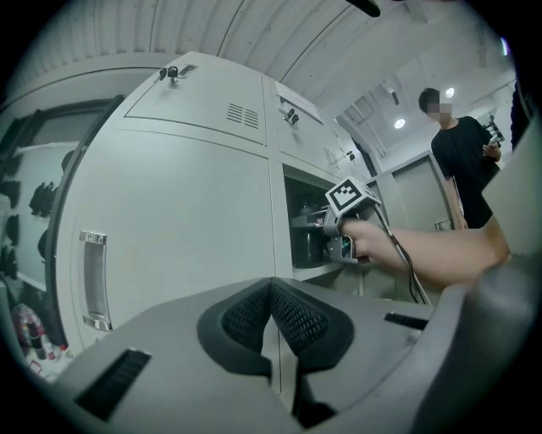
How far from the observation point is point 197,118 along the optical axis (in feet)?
0.554

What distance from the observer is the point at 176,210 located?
12.8 centimetres

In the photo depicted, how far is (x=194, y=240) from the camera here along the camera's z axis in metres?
0.132

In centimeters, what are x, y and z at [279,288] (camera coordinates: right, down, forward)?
(0.6, 5.8, 9.4)

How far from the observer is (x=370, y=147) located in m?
4.427

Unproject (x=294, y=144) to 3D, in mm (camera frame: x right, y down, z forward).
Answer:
(56, -172, 281)

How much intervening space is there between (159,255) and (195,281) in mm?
48

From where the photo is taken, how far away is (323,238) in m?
0.282

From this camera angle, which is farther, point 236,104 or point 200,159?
point 236,104

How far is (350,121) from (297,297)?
5556mm

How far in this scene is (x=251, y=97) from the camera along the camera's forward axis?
25.7 cm

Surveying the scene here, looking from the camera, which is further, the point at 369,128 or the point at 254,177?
the point at 369,128

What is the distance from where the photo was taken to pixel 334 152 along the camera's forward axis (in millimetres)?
405

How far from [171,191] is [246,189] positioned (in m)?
0.099

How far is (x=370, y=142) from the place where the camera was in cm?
423.0

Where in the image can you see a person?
(461, 161)

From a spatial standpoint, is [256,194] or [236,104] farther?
[236,104]

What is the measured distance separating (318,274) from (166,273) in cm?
29.5
